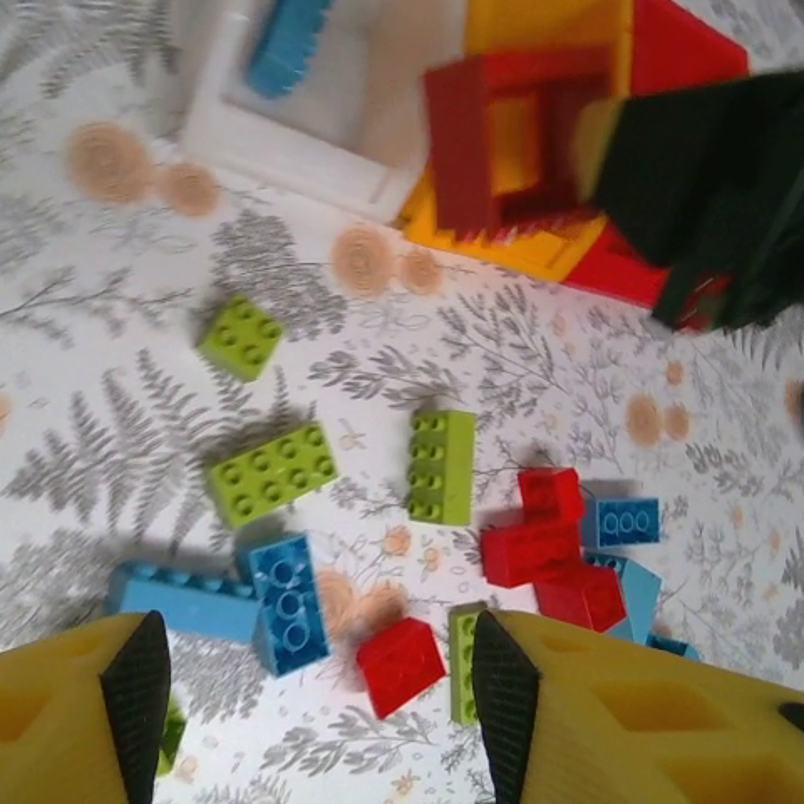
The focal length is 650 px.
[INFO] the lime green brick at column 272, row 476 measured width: 1 inch.
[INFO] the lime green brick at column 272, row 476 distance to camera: 13 inches.
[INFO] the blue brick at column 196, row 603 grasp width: 1 inch.
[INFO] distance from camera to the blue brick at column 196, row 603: 11 inches.
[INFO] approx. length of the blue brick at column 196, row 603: 3 inches.
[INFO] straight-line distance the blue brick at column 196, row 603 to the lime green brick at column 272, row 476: 3 inches.
